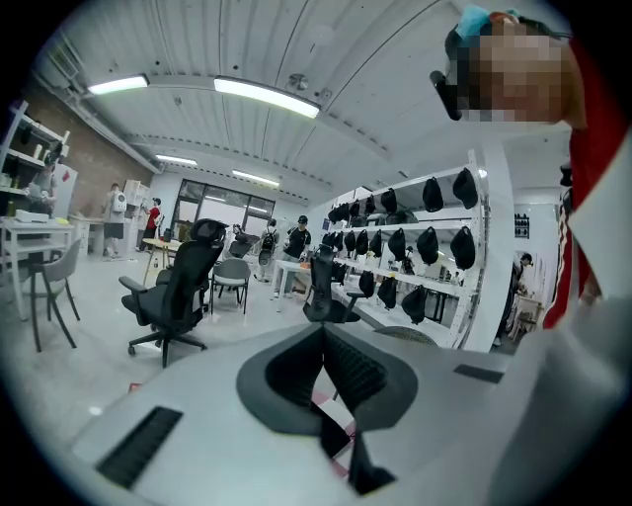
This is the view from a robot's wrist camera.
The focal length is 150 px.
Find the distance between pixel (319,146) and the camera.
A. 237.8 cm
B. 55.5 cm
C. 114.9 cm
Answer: A.
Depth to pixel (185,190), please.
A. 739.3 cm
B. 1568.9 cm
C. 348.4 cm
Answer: C.
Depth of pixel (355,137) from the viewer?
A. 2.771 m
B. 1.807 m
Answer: B.
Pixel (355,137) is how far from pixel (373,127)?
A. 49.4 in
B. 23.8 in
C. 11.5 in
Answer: C.
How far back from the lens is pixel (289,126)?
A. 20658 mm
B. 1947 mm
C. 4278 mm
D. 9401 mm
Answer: B.
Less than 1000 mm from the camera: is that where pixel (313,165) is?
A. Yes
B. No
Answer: B.
